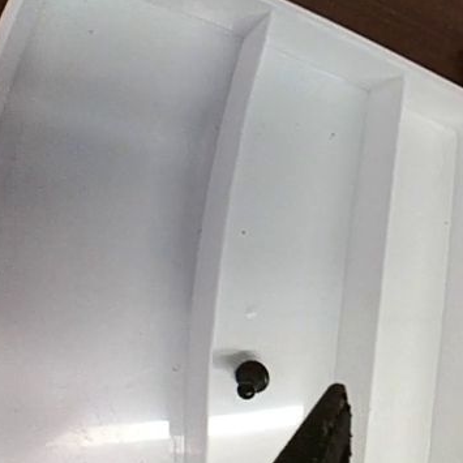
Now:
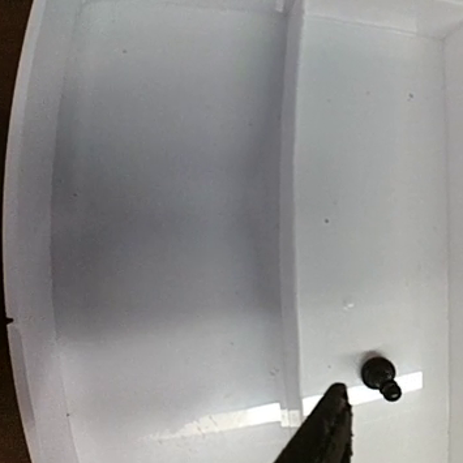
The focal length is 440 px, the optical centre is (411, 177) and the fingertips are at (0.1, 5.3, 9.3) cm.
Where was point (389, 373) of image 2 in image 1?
[264, 379]
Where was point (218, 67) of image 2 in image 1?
[173, 69]
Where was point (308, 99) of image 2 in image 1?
[247, 119]
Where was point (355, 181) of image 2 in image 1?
[274, 202]
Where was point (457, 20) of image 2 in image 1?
[387, 76]
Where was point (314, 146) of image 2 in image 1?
[246, 163]
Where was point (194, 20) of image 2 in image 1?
[161, 20]
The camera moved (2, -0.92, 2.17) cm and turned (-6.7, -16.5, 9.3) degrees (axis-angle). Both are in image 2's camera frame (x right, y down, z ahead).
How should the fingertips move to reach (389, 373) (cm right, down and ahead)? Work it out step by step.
In image 1: (264, 379)
Lens distortion: too large to triangulate
Depth by eye ≈ 17.9 cm
Right of the camera ≈ -1.0 cm
Down from the camera ≈ 8.6 cm
From the fingertips = (right, down, depth) − fingertips = (-1.0, 8.6, 17.9) − (0.1, 5.3, 9.3) = (-1.1, 3.3, 8.6) cm
Is that point where the fingertips would close? no
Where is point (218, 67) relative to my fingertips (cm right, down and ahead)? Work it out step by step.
In image 1: (173, 69)
Lens distortion: too large to triangulate
Depth by eye ≈ 17.1 cm
Right of the camera ≈ -8.2 cm
Down from the camera ≈ -4.7 cm
From the fingertips = (right, down, depth) − fingertips = (-8.2, -4.7, 17.1) − (0.1, 5.3, 9.3) = (-8.3, -10.0, 7.8) cm
Is that point where the fingertips would close? no
